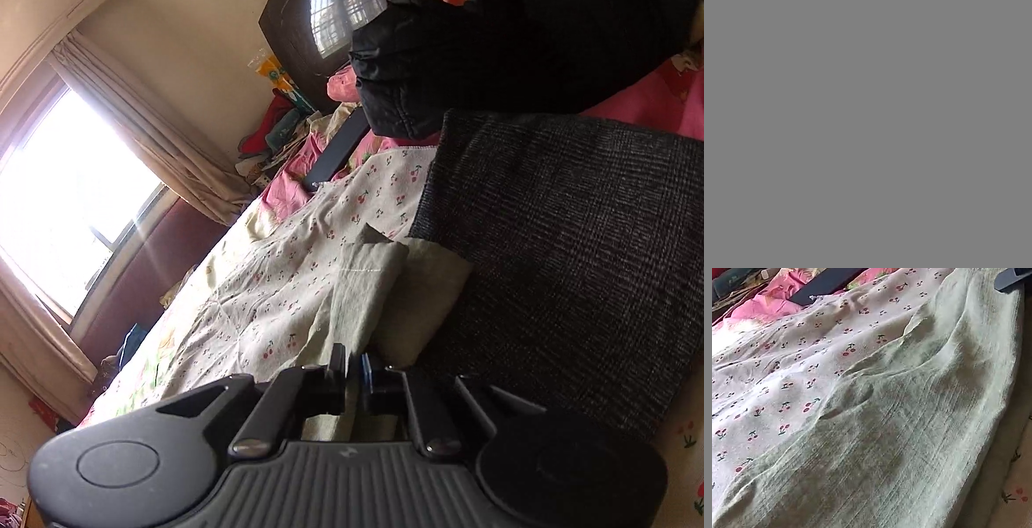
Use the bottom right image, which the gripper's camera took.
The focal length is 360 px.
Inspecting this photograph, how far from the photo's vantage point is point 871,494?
0.176 meters

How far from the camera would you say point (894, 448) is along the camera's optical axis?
0.193 metres

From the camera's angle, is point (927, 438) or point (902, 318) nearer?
point (927, 438)

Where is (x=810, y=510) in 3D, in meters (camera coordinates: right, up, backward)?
(-0.032, -0.056, -0.175)

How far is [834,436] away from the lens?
0.673 ft

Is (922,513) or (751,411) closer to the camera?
(922,513)

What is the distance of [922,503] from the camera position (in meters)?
0.162

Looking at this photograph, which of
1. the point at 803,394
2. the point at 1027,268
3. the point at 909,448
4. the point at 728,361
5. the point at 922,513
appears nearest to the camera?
the point at 922,513

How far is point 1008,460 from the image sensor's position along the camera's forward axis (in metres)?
0.190

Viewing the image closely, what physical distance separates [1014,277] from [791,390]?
223mm

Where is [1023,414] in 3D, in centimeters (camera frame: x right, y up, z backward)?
(9.6, -0.8, -21.3)

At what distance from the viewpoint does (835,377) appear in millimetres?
333

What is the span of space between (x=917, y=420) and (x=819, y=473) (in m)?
0.063

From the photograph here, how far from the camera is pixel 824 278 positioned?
2.768ft

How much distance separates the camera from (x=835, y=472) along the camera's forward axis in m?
0.187

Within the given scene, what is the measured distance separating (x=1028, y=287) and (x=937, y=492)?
0.178 m

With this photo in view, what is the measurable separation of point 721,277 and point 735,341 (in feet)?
3.867

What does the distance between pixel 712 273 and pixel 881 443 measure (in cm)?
182.0

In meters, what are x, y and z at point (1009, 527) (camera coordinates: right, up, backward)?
(0.068, -0.063, -0.160)

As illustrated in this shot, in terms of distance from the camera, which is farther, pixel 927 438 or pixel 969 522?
pixel 927 438

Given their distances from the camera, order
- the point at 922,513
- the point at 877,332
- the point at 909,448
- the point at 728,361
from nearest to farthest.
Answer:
the point at 922,513, the point at 909,448, the point at 877,332, the point at 728,361

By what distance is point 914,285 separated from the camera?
523mm

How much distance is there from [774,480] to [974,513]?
0.356 ft
